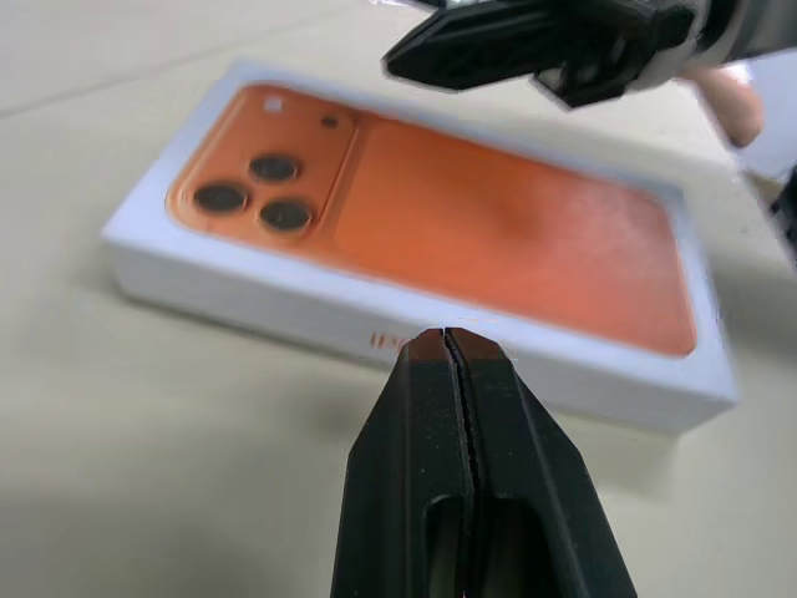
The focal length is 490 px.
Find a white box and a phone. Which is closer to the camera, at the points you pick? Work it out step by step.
White box: at (239, 285), depth ≈ 13.5 cm
Phone: at (336, 186), depth ≈ 15.9 cm
Compare the depths: 13.5 < 15.9
Answer: white box
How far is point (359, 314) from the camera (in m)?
0.133
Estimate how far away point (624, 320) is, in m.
0.148
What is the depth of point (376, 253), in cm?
14.3
